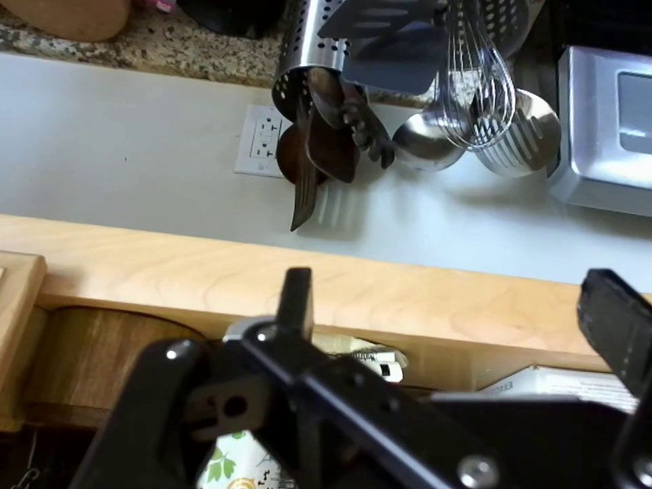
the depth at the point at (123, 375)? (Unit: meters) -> 0.285 meters from the camera.
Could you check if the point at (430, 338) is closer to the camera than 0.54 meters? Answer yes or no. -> Yes
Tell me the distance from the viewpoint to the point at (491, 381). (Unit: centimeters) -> It's about 38.3 centimeters away.
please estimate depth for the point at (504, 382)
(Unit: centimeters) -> Approximately 36.1 centimeters.
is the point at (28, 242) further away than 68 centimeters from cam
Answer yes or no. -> No
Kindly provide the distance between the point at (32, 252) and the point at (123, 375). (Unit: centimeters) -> The distance is about 8.1 centimeters.
